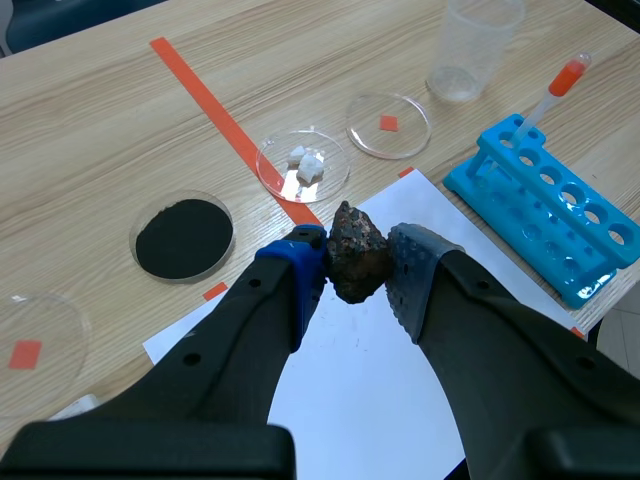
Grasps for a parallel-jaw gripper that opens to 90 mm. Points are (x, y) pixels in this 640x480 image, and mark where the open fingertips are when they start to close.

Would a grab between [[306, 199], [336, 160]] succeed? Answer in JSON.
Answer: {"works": false, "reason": "slips"}

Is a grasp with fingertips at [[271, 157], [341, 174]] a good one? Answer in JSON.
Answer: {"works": true}

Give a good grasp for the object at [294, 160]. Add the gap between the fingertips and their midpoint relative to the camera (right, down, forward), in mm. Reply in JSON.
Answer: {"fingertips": [[283, 187], [324, 150]], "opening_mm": 61, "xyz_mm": [-19, -77, 382]}

